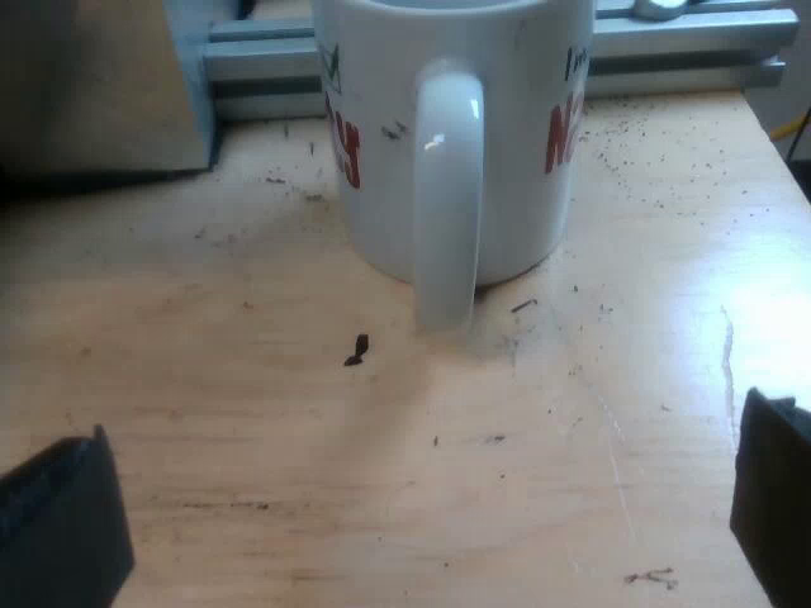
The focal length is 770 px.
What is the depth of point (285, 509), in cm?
20.7
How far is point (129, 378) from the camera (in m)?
0.241
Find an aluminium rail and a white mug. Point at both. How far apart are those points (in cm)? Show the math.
Aluminium rail: pixel (684, 57), depth ≈ 32.7 cm
White mug: pixel (456, 139), depth ≈ 18.8 cm
Difference across the image ≈ 12.2 cm
Depth difference = 32.7 - 18.8 = 13.9 cm
Distance = √(difference across the image² + depth difference²) = √(12.2² + 13.9²) = 18.5 cm
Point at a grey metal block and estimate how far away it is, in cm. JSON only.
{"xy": [100, 89], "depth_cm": 28.1}
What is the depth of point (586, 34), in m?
0.220
